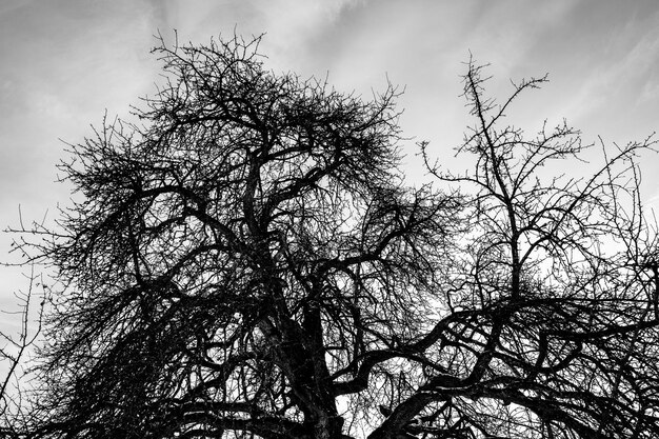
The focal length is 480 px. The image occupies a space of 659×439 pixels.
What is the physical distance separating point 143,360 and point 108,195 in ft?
10.4

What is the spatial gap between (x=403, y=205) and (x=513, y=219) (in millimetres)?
2124

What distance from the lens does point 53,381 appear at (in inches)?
231

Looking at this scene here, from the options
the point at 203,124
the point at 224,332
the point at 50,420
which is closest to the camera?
the point at 224,332

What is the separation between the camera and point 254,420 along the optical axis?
13.6 feet

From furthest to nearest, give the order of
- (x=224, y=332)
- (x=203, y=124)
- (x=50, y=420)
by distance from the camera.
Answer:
(x=203, y=124) → (x=50, y=420) → (x=224, y=332)

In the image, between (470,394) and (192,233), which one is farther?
(192,233)

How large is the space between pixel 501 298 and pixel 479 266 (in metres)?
0.45

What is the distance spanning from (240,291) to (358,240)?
2107 mm

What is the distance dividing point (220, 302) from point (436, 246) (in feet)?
13.9

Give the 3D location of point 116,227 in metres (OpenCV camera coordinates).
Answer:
(-2.90, 0.11, 6.54)

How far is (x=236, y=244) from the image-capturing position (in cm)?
467

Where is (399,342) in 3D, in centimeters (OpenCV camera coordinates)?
(74, 130, 508)

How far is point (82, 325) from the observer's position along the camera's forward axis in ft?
21.8

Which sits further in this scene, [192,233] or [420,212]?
[420,212]

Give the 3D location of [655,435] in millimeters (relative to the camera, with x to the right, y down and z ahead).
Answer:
(2398, 1588, 3535)

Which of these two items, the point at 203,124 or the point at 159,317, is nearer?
the point at 159,317

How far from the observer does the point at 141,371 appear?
407 cm

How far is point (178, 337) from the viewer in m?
4.23

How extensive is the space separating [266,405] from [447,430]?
2416 mm

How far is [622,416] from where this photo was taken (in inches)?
135

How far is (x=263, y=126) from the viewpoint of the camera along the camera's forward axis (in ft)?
23.0

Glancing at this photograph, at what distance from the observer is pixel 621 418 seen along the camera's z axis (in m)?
3.43
